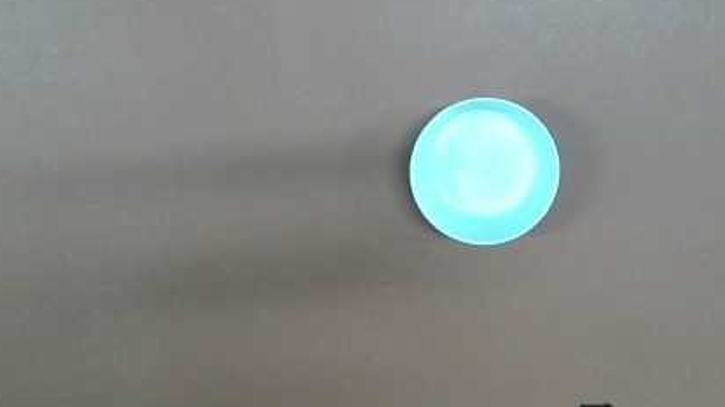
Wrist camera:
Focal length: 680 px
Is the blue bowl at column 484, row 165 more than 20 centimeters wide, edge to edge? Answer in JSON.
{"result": false}
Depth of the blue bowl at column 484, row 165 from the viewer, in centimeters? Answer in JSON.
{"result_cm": 58.5}
